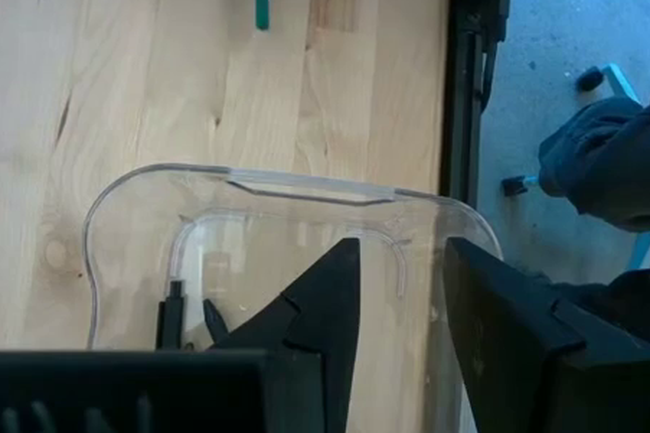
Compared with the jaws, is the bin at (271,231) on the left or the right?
To center on the bin at (271,231), the arm must translate left.
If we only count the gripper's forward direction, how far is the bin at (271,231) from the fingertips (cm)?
The axial distance from the jaws to the bin at (271,231) is 16.7 cm.
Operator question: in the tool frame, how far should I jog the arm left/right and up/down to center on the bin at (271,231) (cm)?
The alignment correction needed for the bin at (271,231) in the end effector's frame is 6.5 cm to the left and 7.0 cm down.
